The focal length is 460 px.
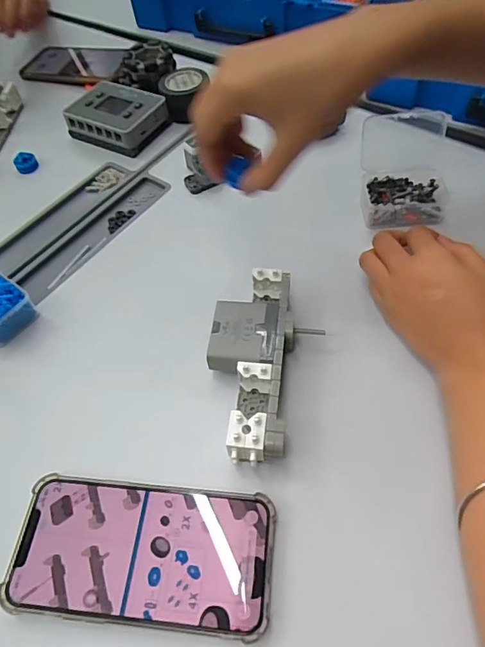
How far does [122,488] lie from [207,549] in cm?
7.0

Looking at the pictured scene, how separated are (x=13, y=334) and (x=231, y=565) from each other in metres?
0.261

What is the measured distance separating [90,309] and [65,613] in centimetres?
24.2

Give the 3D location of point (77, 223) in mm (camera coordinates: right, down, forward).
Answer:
(-170, -104, 476)

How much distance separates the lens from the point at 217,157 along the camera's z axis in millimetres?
337

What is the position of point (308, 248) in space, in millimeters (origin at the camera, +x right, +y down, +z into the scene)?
(62, -71, 431)

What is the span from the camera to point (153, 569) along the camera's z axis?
28.4 cm

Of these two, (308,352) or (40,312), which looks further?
(40,312)

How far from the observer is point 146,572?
0.284m

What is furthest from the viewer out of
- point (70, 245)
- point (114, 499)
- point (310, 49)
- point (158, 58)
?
point (158, 58)

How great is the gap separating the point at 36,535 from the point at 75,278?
230 mm

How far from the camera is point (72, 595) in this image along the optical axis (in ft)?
0.914

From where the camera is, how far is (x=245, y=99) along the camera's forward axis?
0.947 ft

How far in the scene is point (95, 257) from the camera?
1.478 ft

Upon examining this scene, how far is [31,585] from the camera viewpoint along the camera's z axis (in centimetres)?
28.3

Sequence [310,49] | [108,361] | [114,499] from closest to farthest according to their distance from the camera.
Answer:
[310,49] → [114,499] → [108,361]

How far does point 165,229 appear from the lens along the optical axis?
46.1 centimetres

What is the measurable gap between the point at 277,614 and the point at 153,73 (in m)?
0.562

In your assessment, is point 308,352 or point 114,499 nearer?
point 114,499

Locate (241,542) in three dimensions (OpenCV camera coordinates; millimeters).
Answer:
(-1, 138, 291)

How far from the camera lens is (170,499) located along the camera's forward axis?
0.306 m

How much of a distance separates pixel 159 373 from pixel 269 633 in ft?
0.692

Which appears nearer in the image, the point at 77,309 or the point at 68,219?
the point at 77,309
